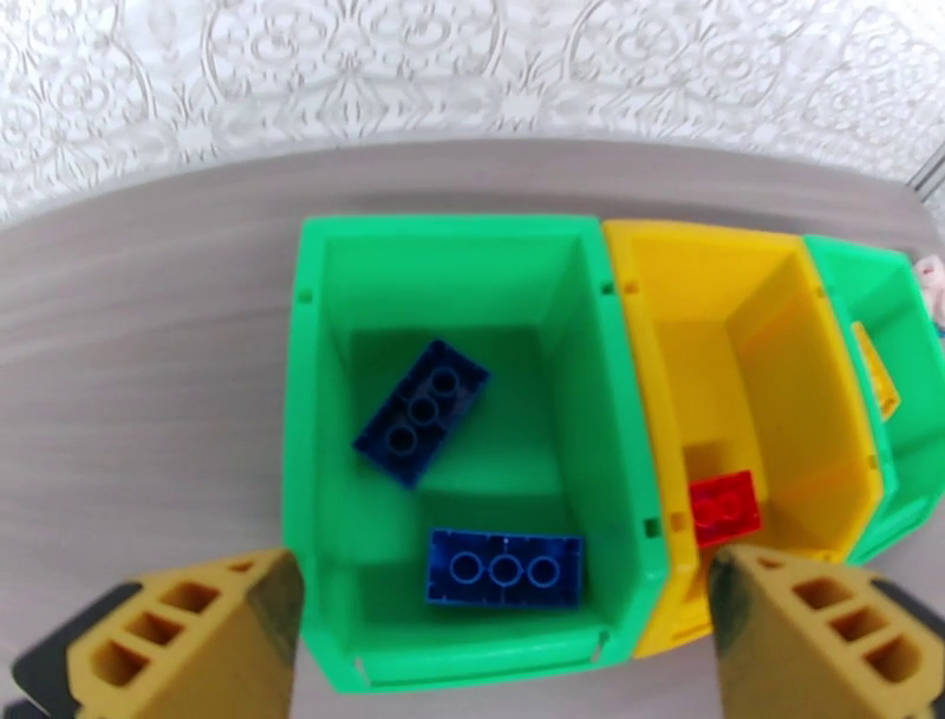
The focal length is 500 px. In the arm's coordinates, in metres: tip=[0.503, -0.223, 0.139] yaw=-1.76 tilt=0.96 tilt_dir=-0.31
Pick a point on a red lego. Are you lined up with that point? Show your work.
Red lego: at (723, 503)
Spot straight below the gripper: (455, 580)
Gap right in the image ~ 0.126 m
Gap up in the image ~ 0.029 m
Image right, in the arm's axes = (cos(yaw), sin(yaw)) = (cos(-1.76), sin(-1.76)) = (-0.188, -0.982)
Image up, in the arm's axes = (-sin(yaw), cos(yaw)) = (0.982, -0.188)
Move = gap right * image right + gap up * image up = 0.126 * (-0.188, -0.982) + 0.029 * (0.982, -0.188) = (0.005, -0.129) m
Target = tip + move = (0.503, -0.223) + (0.005, -0.129) = (0.508, -0.352) m
Length of the move = sqrt(0.005**2 + (-0.129)**2) = 0.129 m
Lined up (within 0.02 m)? 0.129 >= 0.02, so no
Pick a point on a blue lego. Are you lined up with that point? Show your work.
Blue lego: at (435, 395)
Spot straight below the gripper: (455, 580)
Gap right in the image ~ -0.011 m
Gap up in the image ~ 0.078 m
Image right, in the arm's axes = (cos(yaw), sin(yaw)) = (cos(-1.76), sin(-1.76)) = (-0.188, -0.982)
Image up, in the arm's axes = (-sin(yaw), cos(yaw)) = (0.982, -0.188)
Move = gap right * image right + gap up * image up = -0.011 * (-0.188, -0.982) + 0.078 * (0.982, -0.188) = (0.079, -0.004) m
Target = tip + move = (0.503, -0.223) + (0.079, -0.004) = (0.582, -0.227) m
Length of the move = sqrt(0.079**2 + (-0.004)**2) = 0.079 m
Lined up (within 0.02 m)? 0.079 >= 0.02, so no
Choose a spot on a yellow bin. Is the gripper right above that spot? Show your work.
Yellow bin: at (745, 375)
Spot straight below the gripper: (455, 580)
Gap right in the image ~ 0.167 m
Gap up in the image ~ 0.105 m
Image right, in the arm's axes = (cos(yaw), sin(yaw)) = (cos(-1.76), sin(-1.76)) = (-0.188, -0.982)
Image up, in the arm's axes = (-sin(yaw), cos(yaw)) = (0.982, -0.188)
Move = gap right * image right + gap up * image up = 0.167 * (-0.188, -0.982) + 0.105 * (0.982, -0.188) = (0.072, -0.184) m
Target = tip + move = (0.503, -0.223) + (0.072, -0.184) = (0.575, -0.407) m
Length of the move = sqrt(0.072**2 + (-0.184)**2) = 0.198 m
Lined up (within 0.02 m)? 0.198 >= 0.02, so no
